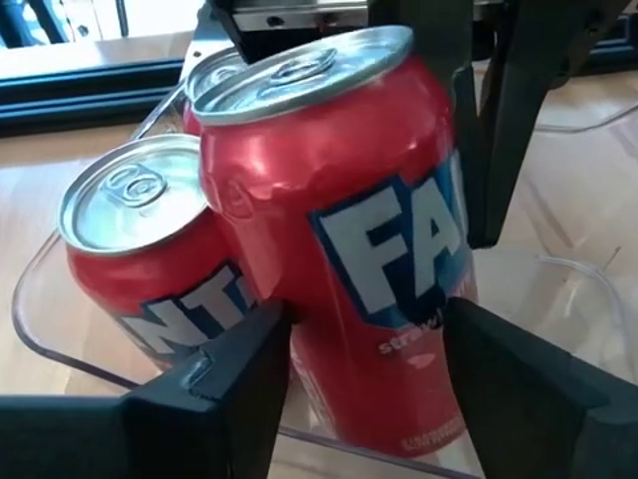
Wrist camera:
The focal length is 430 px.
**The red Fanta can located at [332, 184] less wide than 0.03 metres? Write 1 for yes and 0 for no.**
0

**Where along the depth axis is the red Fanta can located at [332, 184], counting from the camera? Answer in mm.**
85

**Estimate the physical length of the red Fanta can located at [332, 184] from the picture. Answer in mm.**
109

